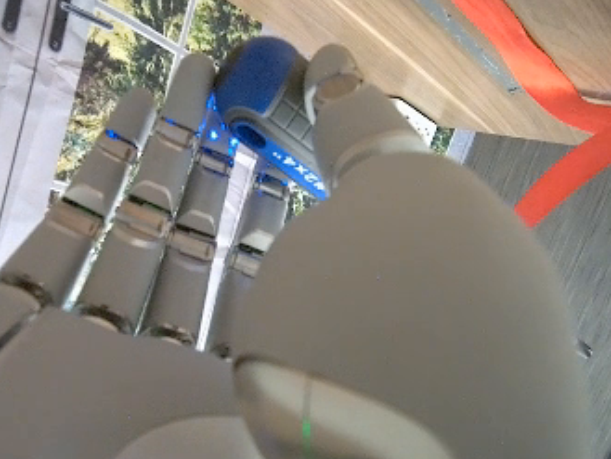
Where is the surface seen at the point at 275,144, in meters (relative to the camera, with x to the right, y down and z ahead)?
(-0.010, -0.024, 0.128)

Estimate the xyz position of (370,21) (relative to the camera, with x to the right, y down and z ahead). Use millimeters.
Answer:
(68, -219, 498)

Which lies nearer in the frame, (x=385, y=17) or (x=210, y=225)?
(x=210, y=225)

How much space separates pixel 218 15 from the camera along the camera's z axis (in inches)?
21.89

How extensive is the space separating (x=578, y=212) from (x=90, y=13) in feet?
5.870

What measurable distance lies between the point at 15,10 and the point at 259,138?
42.4cm

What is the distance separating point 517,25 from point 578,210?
1543mm

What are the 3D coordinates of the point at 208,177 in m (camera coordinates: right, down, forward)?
(-0.032, -0.016, 0.131)

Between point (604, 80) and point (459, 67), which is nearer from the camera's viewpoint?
point (604, 80)

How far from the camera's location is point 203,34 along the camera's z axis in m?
0.547

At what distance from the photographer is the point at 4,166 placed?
406 millimetres

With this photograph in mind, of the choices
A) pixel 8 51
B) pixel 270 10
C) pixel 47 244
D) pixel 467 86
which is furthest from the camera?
pixel 467 86

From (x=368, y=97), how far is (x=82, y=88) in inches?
18.11

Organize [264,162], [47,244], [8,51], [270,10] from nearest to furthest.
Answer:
[47,244]
[264,162]
[8,51]
[270,10]

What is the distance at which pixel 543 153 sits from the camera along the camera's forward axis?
1.843m

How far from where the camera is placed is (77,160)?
46.0 cm

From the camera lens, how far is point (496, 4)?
1.291 ft

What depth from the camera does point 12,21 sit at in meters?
0.384

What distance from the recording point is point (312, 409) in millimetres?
51

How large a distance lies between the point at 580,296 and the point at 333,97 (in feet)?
6.109

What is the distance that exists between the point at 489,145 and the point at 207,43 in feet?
5.503

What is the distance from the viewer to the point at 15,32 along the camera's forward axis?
1.273ft

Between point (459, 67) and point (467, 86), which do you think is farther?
point (467, 86)
